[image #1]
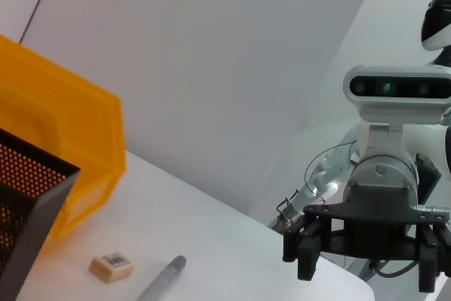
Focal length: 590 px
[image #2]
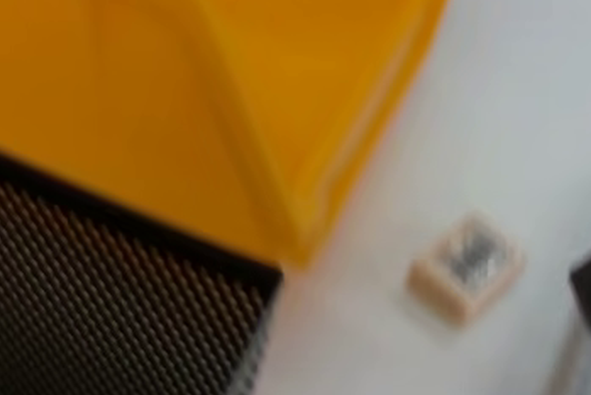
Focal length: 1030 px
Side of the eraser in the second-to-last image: left.
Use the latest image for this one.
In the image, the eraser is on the right.
